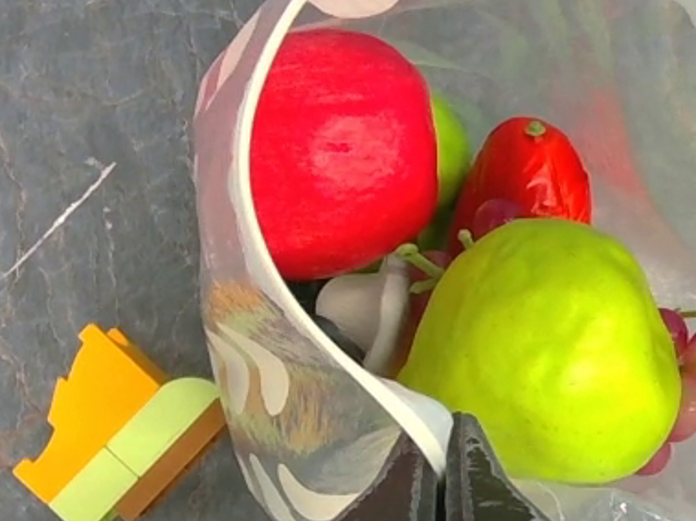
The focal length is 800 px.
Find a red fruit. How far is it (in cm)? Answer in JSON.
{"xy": [346, 125], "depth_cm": 21.6}
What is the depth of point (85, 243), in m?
0.348
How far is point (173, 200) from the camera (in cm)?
35.3
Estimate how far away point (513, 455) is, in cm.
20.0
